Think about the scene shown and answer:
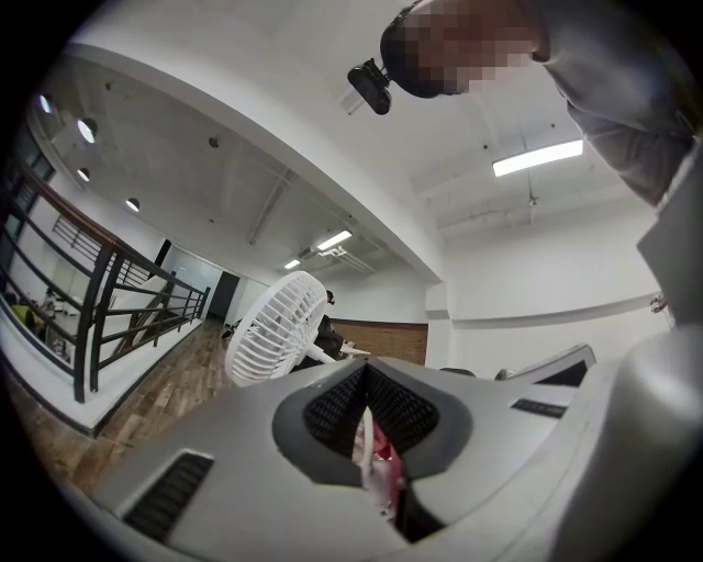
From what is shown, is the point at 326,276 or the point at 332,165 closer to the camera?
the point at 332,165

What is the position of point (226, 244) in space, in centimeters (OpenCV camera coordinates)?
(-440.2, -93.4, 431.6)

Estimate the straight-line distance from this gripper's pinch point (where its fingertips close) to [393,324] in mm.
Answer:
3495

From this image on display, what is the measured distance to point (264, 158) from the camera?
7.352ft

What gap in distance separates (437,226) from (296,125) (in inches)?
106.92

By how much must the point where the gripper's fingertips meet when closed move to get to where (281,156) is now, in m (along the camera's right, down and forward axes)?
(-0.676, -0.995, 0.967)

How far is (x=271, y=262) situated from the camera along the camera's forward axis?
527.0 cm

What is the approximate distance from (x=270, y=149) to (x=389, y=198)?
133.6cm

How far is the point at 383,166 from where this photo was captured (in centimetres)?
190.0

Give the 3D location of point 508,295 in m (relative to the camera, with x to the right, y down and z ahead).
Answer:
(2.176, 0.344, 2.036)

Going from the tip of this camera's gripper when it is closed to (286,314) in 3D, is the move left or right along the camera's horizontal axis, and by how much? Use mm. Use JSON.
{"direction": "left", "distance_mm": 77}

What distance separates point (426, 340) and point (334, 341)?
2.382 m

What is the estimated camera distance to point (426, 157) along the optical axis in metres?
1.973

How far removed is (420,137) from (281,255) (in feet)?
17.848

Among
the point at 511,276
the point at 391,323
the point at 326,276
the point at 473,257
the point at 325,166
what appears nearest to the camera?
the point at 325,166

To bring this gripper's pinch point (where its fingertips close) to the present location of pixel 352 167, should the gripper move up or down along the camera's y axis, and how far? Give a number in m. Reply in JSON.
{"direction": "up", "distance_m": 1.105}

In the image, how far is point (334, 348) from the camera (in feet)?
3.252

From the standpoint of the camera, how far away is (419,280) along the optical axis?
3.351 meters

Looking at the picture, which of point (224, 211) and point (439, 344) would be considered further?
point (224, 211)

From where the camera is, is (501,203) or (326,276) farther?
(326,276)

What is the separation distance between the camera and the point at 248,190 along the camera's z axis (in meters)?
2.988

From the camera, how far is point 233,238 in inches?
176.29

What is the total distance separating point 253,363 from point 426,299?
116.69 inches

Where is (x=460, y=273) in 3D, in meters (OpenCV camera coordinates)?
(1.703, 0.009, 2.698)

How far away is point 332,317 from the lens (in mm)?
4783

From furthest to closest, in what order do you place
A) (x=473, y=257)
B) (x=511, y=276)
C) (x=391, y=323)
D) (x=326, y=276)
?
1. (x=326, y=276)
2. (x=391, y=323)
3. (x=473, y=257)
4. (x=511, y=276)

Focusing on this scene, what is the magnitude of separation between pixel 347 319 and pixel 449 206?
141.14 inches
